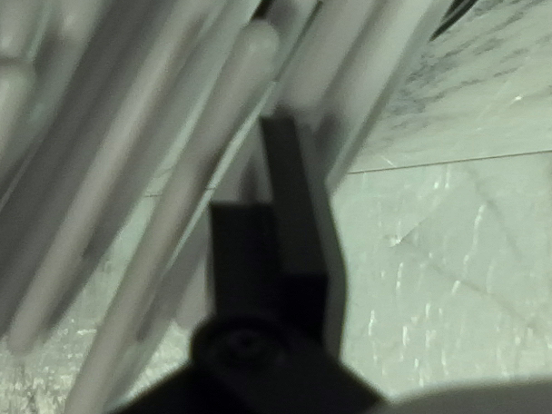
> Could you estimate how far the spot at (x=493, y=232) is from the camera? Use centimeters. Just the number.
36.3
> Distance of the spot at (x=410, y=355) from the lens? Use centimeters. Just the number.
36.7
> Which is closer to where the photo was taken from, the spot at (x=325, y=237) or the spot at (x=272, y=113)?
spot at (x=325, y=237)
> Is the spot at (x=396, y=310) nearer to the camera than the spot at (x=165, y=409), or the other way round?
spot at (x=165, y=409)
